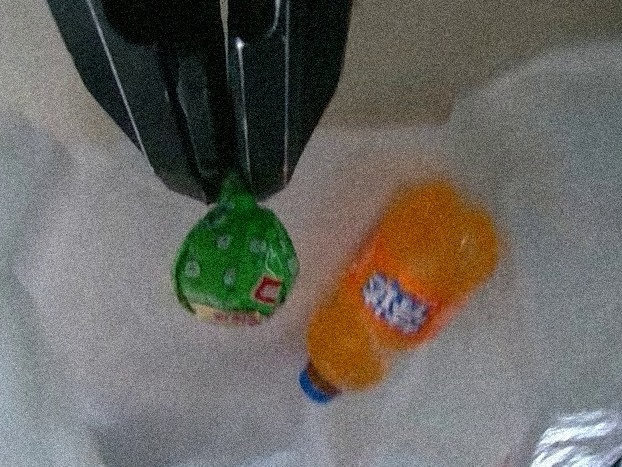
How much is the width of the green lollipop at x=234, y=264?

2.3 cm.

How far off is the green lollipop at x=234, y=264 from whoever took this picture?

8.2 cm.

